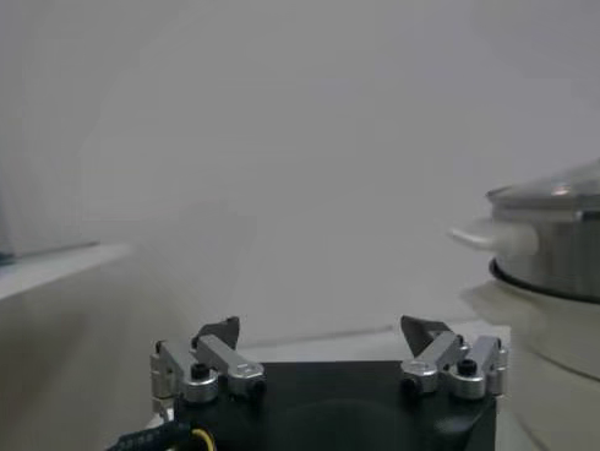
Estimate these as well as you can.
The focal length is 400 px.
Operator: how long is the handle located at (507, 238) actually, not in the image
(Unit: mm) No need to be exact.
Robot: 74 mm
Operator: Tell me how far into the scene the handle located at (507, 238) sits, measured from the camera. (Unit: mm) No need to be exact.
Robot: 306 mm
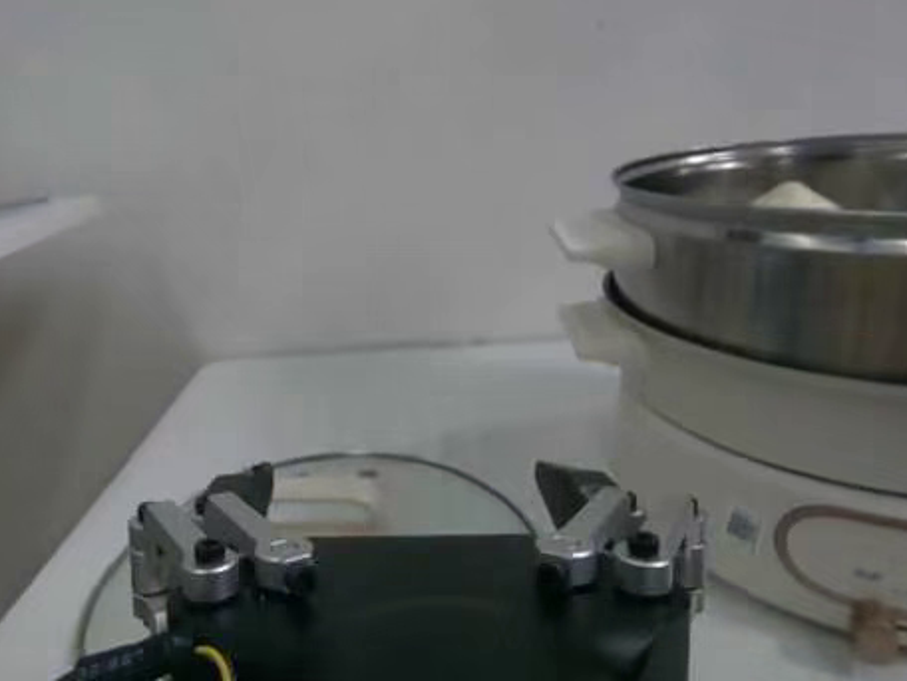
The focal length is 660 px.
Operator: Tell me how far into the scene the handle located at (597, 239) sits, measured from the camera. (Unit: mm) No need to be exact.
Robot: 370 mm
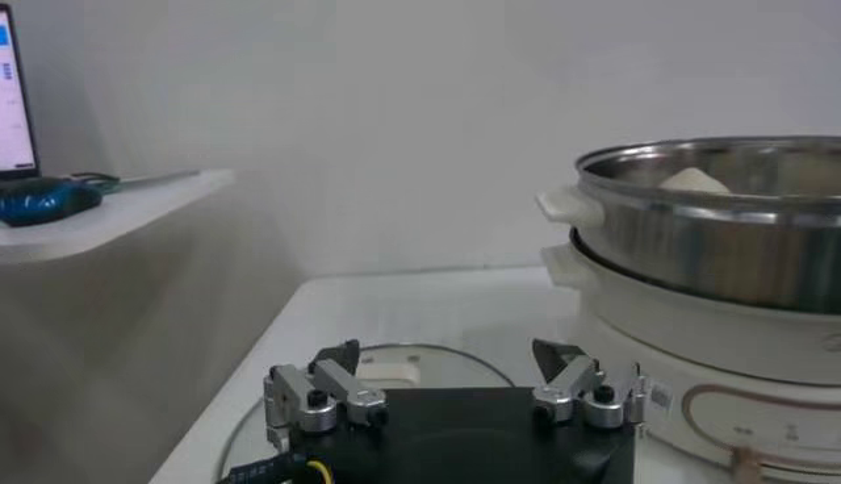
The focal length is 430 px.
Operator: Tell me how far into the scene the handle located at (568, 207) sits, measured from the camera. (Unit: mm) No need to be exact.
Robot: 368 mm
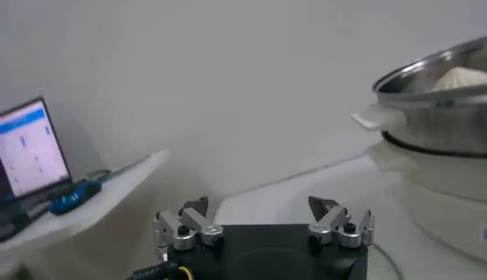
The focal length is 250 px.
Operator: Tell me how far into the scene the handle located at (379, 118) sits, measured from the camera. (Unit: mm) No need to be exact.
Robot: 315 mm
